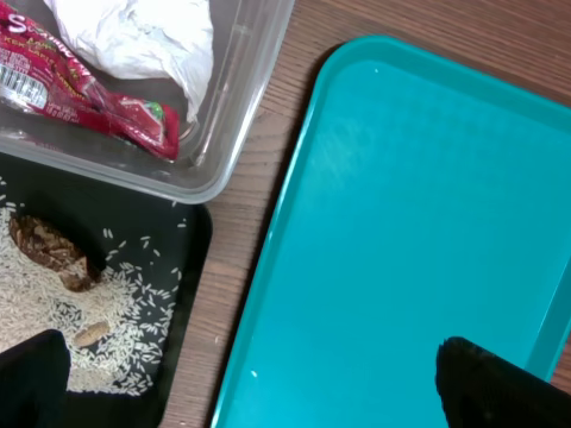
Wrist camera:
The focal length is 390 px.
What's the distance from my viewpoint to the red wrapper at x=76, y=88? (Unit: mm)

221 mm

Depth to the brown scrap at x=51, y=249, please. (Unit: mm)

249 mm

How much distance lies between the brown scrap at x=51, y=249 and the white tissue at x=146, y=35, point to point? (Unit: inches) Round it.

6 in

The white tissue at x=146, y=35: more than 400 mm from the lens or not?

nope

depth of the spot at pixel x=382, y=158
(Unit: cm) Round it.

32 cm

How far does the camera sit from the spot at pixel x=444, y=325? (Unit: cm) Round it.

36 cm

